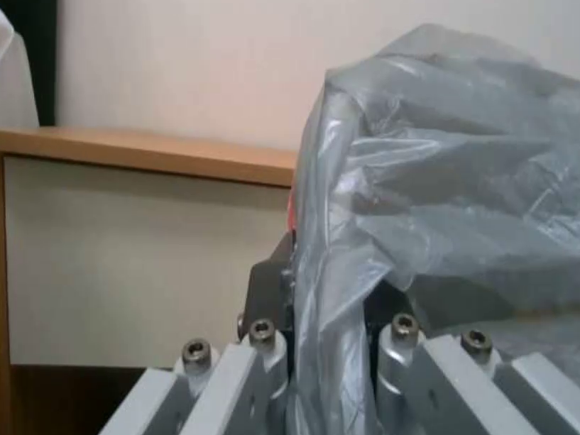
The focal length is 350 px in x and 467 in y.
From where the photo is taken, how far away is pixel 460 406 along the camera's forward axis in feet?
0.238

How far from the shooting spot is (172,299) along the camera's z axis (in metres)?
0.342

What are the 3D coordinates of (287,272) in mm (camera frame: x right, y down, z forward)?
(-1, 15, 125)

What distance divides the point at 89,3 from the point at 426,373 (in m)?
0.678

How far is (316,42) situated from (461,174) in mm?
552

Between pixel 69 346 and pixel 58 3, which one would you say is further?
pixel 58 3

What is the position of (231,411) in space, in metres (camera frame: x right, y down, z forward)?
(-0.013, 0.031, 0.073)

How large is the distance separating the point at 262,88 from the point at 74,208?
39.0 cm

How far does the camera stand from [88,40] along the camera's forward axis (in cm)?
57.9

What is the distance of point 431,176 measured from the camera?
134mm

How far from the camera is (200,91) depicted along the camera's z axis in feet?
2.023

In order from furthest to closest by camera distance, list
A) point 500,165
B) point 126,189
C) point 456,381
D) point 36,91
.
point 36,91 > point 126,189 > point 500,165 > point 456,381

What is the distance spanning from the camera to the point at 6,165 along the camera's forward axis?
0.984 feet

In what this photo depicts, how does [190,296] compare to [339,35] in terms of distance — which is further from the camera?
[339,35]

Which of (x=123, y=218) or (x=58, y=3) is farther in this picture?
(x=58, y=3)

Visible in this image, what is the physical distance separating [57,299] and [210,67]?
0.397m

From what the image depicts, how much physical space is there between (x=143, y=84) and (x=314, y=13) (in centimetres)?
31.8

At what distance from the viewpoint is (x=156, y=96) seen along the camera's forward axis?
1.990ft

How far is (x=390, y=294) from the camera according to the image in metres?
0.113

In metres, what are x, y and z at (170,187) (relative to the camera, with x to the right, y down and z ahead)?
(-0.113, -0.021, 0.327)

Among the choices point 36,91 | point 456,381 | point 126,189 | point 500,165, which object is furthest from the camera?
point 36,91

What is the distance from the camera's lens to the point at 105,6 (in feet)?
1.891

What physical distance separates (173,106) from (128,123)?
0.082 meters
